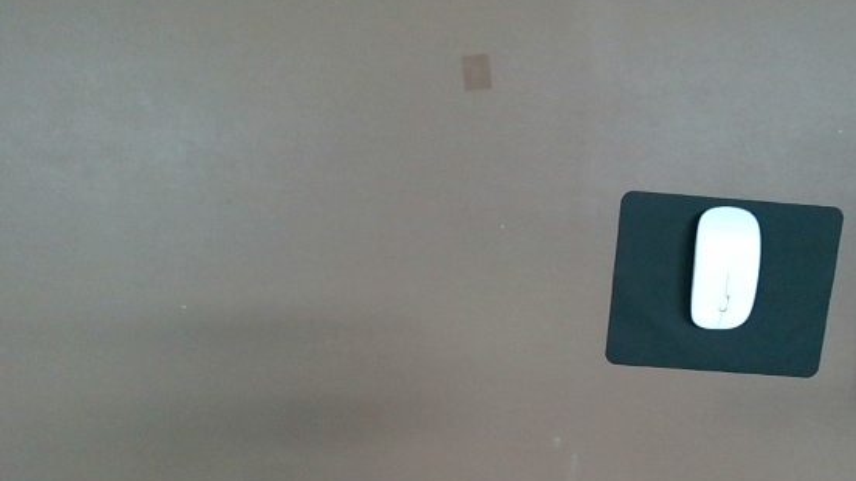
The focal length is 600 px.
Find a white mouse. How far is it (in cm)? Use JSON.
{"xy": [729, 235], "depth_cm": 53.8}
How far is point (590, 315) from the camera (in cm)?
56.5
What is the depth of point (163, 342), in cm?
56.9
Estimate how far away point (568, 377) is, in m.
0.58
